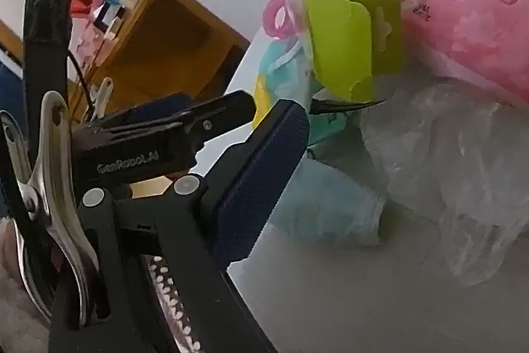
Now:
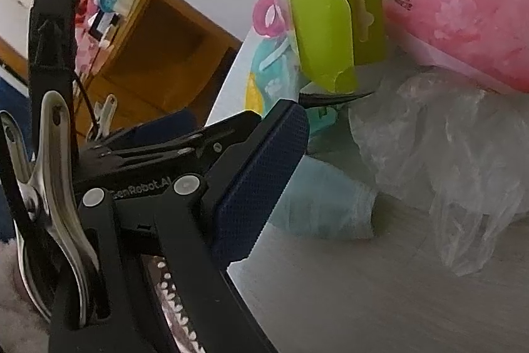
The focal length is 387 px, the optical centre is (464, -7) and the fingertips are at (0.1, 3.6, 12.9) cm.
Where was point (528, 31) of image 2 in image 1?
out of view
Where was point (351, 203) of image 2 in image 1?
[359, 210]
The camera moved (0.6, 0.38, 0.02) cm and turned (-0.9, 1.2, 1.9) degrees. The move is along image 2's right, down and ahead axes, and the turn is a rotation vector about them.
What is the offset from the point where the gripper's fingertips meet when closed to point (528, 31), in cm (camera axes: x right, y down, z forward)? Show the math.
Same point in image 1: out of view, so can't triangulate
Depth: about 19.7 cm
Right of the camera = (x - centre x) * depth / focal length = (528 - 464) * 19.7 / 387 = 3.3 cm
Down from the camera = (y - centre y) * depth / focal length = (31 - (-7)) * 19.7 / 387 = 1.9 cm
Offset = (right, down, depth) - fingertips = (3.3, 1.9, 19.7) - (0.1, 3.6, 12.9) = (3.2, -1.7, 6.8) cm
Would the fingertips close on that exact spot? no
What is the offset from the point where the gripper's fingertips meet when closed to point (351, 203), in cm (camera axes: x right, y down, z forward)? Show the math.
Same point in image 1: (359, 210)
Lens distortion: too large to triangulate
Depth: about 25.0 cm
Right of the camera: about -8.4 cm
Down from the camera: about 15.7 cm
Offset = (right, down, depth) - fingertips = (-8.4, 15.7, 25.0) - (0.1, 3.6, 12.9) = (-8.5, 12.1, 12.1) cm
Would the fingertips close on that exact spot? no
